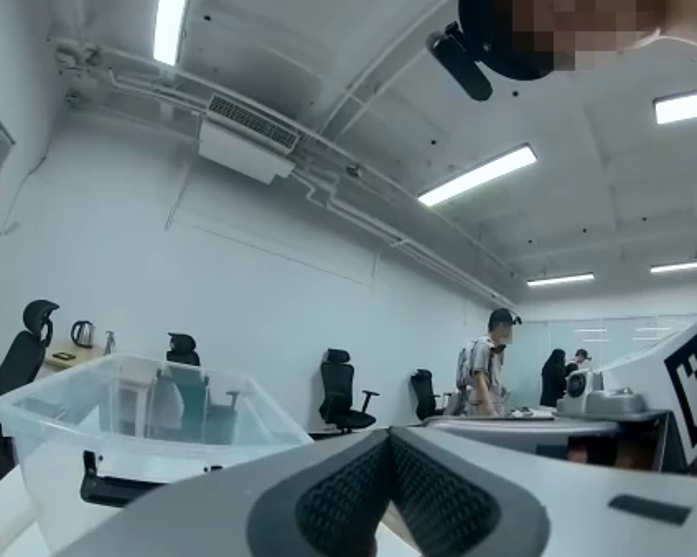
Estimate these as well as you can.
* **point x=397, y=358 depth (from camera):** 354.6 centimetres
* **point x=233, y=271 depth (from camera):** 266.1 centimetres
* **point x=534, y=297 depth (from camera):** 460.3 centimetres
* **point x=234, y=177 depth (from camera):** 279.6 centimetres
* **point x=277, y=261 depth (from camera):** 292.5 centimetres
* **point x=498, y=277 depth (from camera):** 494.3 centimetres
